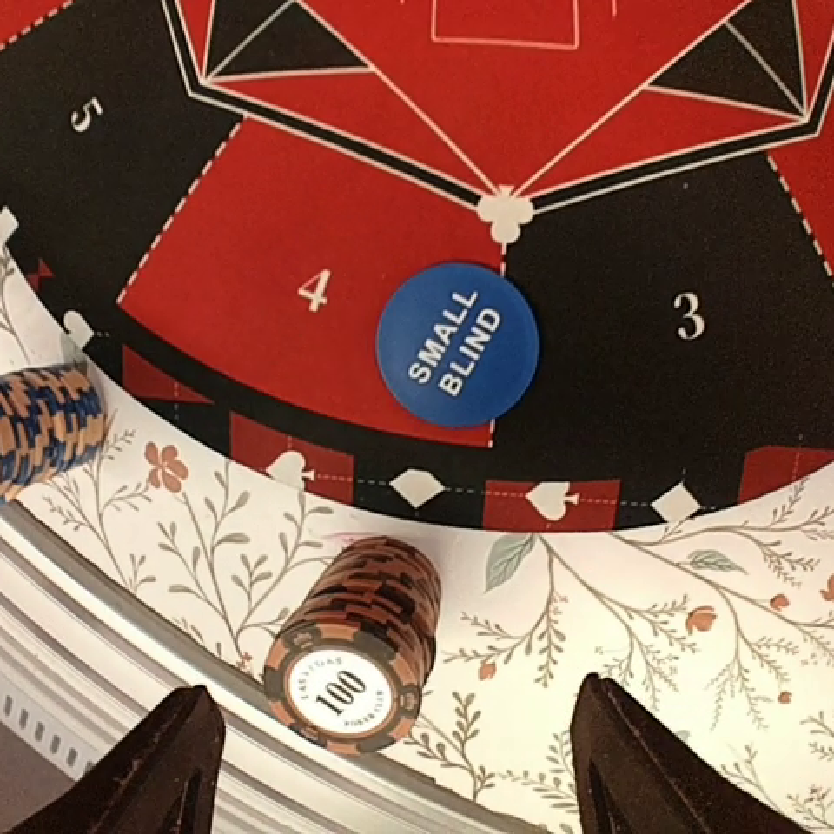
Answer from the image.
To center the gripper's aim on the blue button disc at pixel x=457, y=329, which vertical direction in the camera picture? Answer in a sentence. To be aimed dead at the blue button disc at pixel x=457, y=329, I should move in my camera view up.
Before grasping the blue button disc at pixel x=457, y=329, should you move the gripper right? yes
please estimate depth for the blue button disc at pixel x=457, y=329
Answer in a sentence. The blue button disc at pixel x=457, y=329 is at a depth of 0.171 meters.
